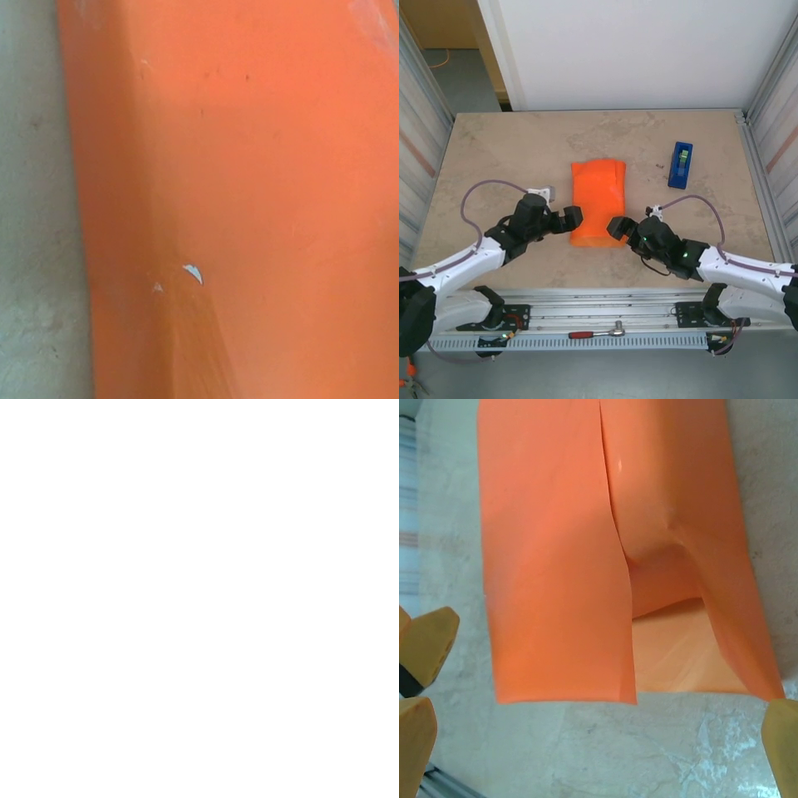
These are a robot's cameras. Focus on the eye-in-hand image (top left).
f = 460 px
**What's the along-axis gap between the gripper tips and the paper at column 253, row 135? (Unit: inches) Don't use digits.**
three inches

**What translation, sideways and vertical only, points the jaws at the paper at column 253, row 135? (Unit: inches) Don't use digits.**
one inch to the right, zero inches up

